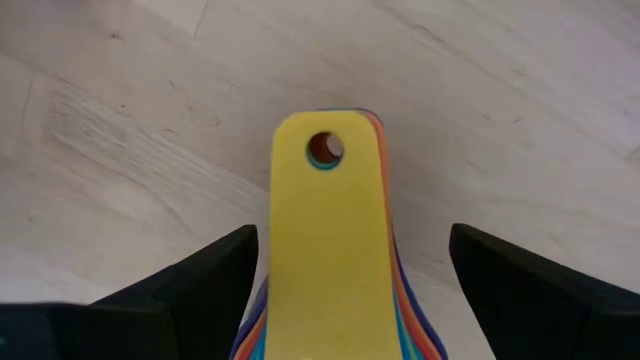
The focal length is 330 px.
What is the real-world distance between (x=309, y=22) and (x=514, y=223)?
13.4cm

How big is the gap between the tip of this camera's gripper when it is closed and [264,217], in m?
0.063

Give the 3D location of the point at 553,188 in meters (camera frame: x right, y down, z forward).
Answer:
(0.109, 0.003, 0.152)

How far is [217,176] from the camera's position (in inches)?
6.00

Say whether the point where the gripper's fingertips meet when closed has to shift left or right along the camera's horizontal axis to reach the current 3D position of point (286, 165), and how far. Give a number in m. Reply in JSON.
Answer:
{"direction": "left", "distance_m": 0.020}

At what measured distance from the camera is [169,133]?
147 mm

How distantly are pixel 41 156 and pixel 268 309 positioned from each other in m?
0.139

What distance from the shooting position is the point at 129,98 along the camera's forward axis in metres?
0.142

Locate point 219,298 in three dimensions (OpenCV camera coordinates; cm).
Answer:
(-2.5, 2.8, 7.7)

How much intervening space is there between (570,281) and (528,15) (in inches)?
4.49

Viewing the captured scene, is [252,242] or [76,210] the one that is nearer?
[252,242]

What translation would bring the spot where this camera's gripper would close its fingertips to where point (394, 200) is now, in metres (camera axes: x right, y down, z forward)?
(0.024, -0.009, 0.046)

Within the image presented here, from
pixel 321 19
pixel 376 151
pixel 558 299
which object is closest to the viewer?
pixel 558 299

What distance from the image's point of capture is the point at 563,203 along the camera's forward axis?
154mm

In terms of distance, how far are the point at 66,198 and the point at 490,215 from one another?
0.679ft

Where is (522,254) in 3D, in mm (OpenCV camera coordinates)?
(50, 18, 80)

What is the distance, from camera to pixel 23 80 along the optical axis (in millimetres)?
141

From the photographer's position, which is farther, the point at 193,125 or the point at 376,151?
the point at 193,125

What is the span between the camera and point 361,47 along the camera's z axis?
5.31 inches

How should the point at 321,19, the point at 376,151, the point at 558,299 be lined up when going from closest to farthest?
the point at 558,299, the point at 376,151, the point at 321,19

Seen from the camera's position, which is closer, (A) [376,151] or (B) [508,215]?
(A) [376,151]

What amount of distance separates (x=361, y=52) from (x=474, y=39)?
47 mm

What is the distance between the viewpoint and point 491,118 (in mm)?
143

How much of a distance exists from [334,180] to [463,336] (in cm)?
14.4

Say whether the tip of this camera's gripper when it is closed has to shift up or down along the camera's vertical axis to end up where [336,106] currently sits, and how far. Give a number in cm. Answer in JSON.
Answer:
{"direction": "up", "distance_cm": 5.1}

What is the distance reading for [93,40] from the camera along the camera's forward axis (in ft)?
0.445

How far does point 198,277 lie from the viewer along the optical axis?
0.068m
